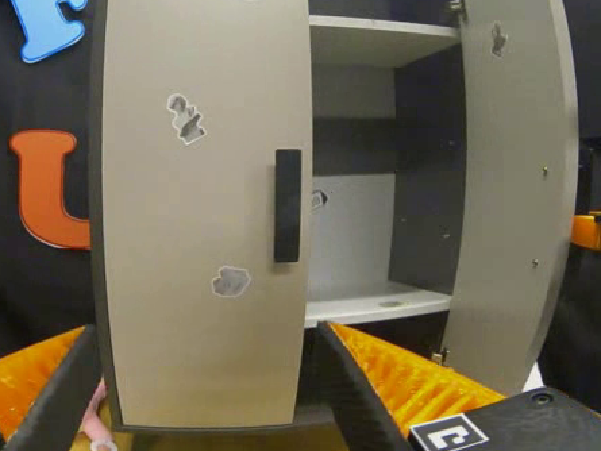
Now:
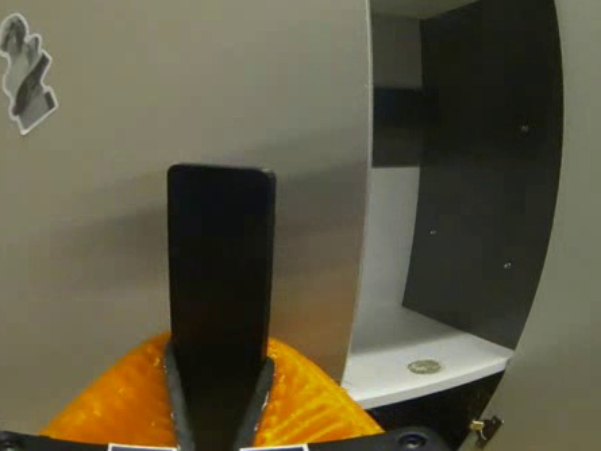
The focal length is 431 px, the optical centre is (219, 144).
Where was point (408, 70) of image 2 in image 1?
[386, 105]
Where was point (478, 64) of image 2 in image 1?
[426, 100]
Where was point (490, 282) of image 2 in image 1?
[437, 248]
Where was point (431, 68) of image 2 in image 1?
[401, 103]
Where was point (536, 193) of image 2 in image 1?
[458, 184]
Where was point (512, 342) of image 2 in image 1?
[450, 289]
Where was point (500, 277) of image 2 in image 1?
[442, 244]
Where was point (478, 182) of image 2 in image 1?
[428, 180]
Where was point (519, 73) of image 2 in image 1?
[447, 107]
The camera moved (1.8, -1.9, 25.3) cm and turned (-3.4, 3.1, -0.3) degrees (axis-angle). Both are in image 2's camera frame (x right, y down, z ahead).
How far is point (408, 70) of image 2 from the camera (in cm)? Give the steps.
Match in image 1: (386, 105)
Lens distortion: too large to triangulate
Depth ≈ 54.9 cm
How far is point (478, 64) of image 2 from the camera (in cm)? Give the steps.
Match in image 1: (426, 100)
Lens distortion: too large to triangulate
Depth ≈ 41.8 cm
